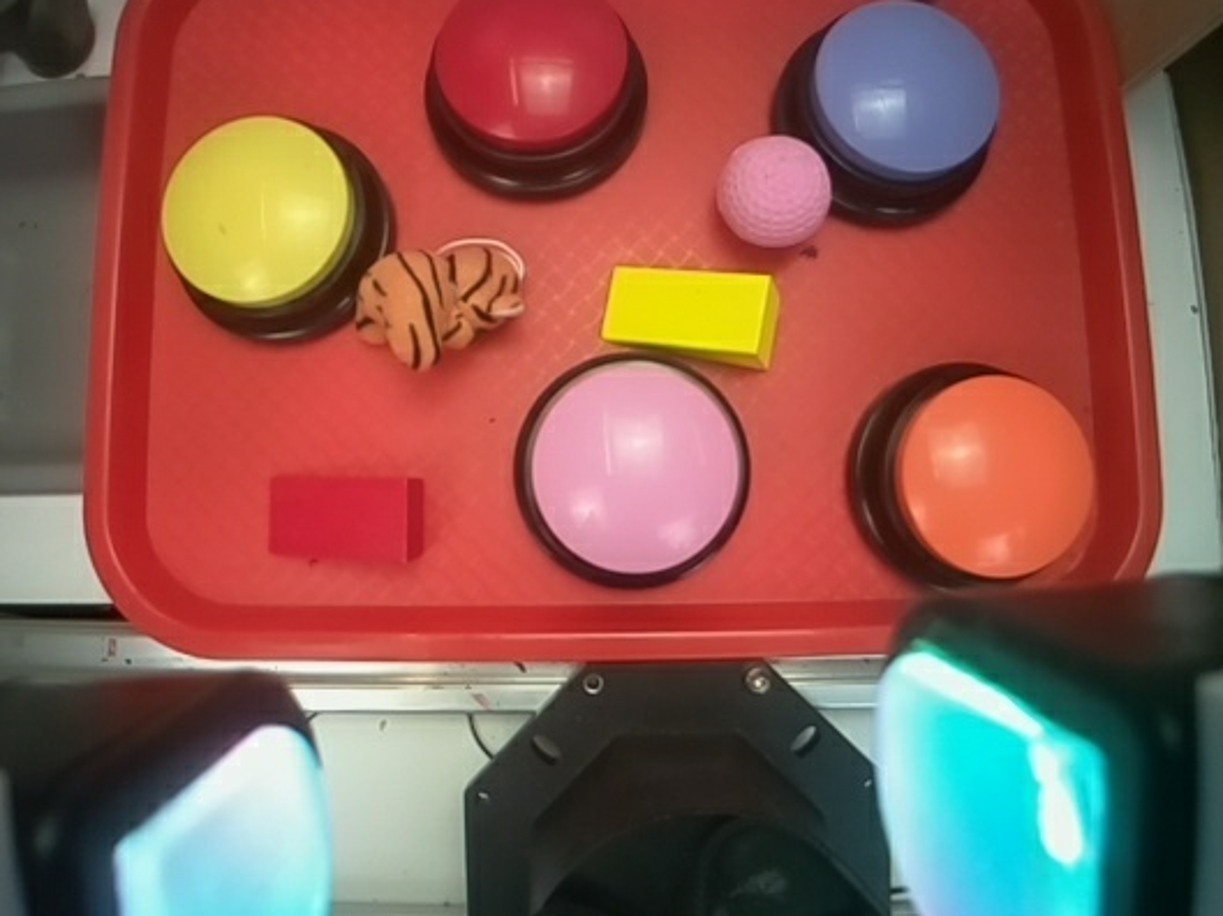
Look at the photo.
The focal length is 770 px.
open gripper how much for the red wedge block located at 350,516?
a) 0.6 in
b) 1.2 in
b
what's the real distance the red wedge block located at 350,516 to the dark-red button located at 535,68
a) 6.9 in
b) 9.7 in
a
